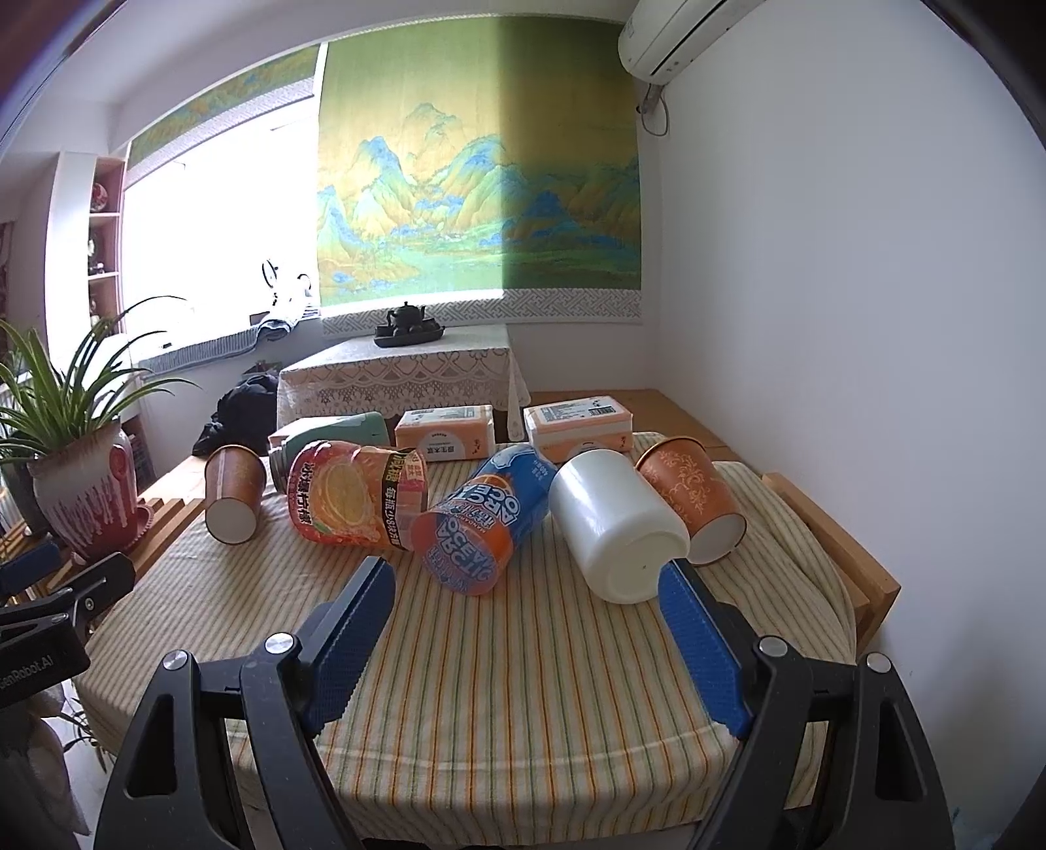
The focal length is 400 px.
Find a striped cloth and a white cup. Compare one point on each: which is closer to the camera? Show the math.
Striped cloth: pixel (528, 713), depth ≈ 17.9 cm
White cup: pixel (622, 532), depth ≈ 22.5 cm
Compare the depths: 17.9 < 22.5
Answer: striped cloth
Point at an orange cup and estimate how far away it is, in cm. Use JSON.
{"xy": [677, 467], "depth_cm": 29.4}
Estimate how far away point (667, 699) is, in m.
0.180
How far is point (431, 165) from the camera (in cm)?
142.8
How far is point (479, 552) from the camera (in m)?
0.242
